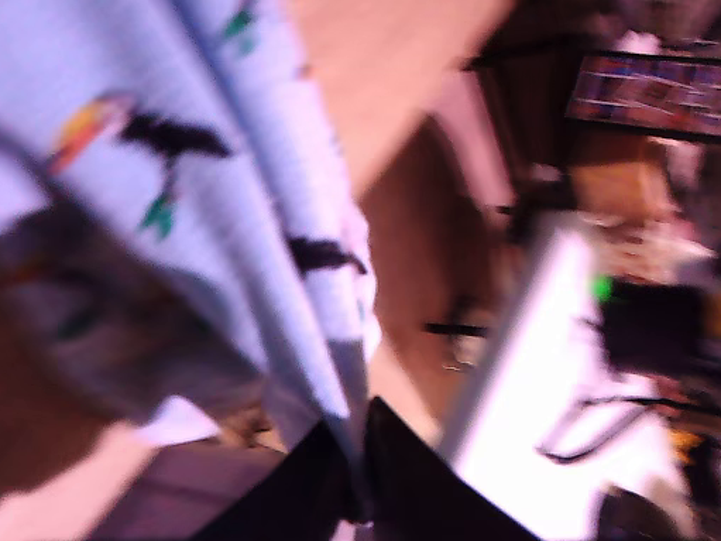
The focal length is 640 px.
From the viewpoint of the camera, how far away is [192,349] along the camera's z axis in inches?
6.08

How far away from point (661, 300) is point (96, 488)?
36.7 cm

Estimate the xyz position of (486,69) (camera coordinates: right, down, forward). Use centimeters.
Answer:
(32.7, -52.3, 169.2)

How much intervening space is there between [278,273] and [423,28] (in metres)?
0.202

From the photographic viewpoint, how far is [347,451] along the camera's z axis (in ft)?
0.357

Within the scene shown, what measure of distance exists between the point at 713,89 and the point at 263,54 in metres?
1.284

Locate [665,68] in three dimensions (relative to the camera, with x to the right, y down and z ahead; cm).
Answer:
(58.0, -38.5, 125.0)

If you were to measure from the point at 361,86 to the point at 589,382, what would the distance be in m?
0.312

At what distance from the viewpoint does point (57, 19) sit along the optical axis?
0.110m

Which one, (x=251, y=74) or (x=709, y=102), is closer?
(x=251, y=74)

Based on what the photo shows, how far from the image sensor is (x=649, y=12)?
4.544ft

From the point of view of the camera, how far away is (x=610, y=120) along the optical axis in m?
1.272

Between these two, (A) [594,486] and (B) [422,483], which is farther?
(A) [594,486]

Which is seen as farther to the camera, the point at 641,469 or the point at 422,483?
the point at 641,469

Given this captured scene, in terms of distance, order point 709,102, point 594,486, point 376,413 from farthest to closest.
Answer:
point 709,102, point 594,486, point 376,413

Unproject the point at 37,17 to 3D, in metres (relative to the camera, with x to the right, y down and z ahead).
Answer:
(-0.056, -0.044, 0.110)

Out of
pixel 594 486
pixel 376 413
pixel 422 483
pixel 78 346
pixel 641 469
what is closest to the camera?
pixel 422 483

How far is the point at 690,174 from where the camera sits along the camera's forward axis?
1276 mm

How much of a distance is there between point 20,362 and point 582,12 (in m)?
1.579

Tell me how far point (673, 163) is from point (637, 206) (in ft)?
0.374

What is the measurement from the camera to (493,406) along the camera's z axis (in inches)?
13.73

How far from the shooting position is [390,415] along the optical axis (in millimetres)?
121

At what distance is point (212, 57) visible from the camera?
0.110 meters
